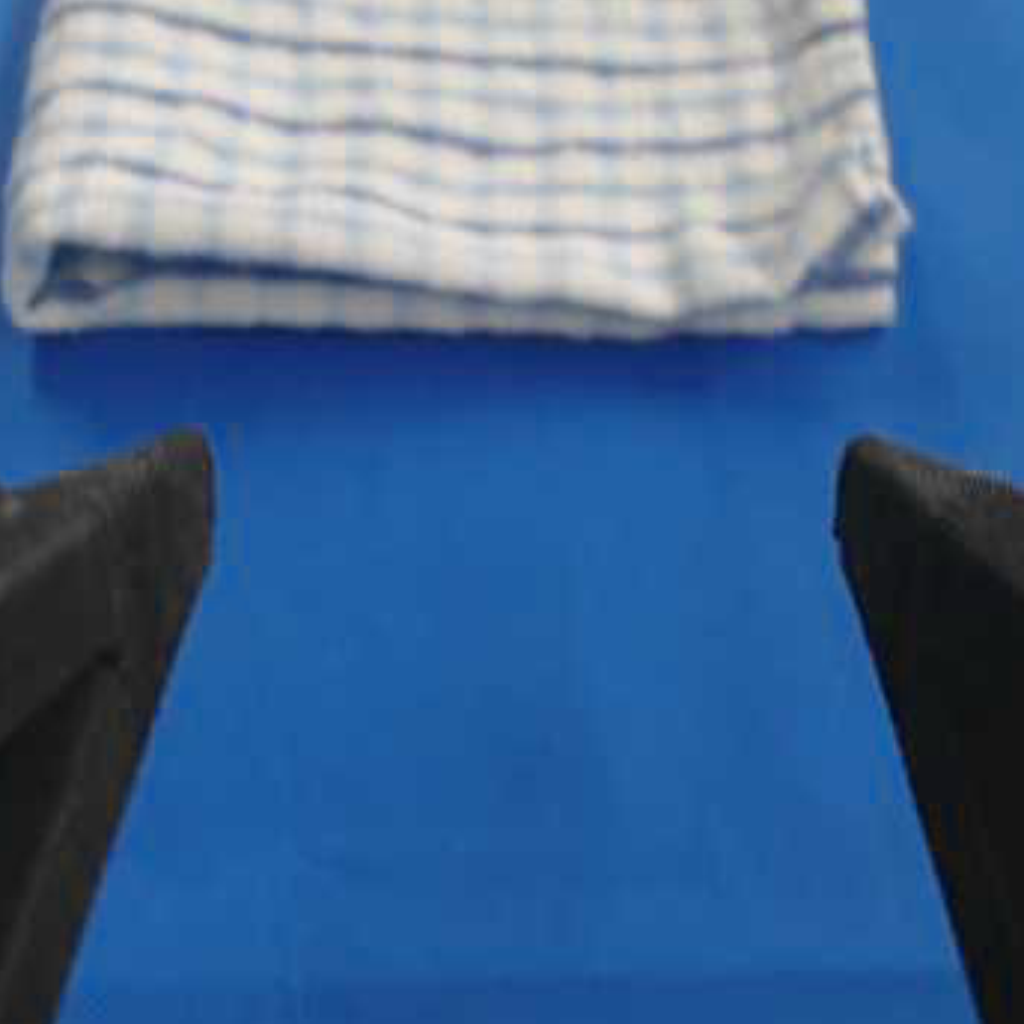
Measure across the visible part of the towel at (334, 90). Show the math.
Actual size ≈ 17.3 cm
Endpoints: (27, 92), (875, 88)
Size in the image = √((875 − 27)² + (92 − 88)²) = 848 px
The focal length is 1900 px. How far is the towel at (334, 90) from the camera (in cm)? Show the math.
Depth = focal length × actual size ÷ size in the image = 1900 × 17.3 ÷ 848 = 38.8 cm
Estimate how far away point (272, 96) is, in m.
0.397
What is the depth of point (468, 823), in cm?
30.7
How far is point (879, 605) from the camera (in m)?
0.153
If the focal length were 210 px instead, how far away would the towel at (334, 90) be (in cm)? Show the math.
Depth = focal length × actual size ÷ size in the image = 210 × 17.3 ÷ 848 = 4.3 cm
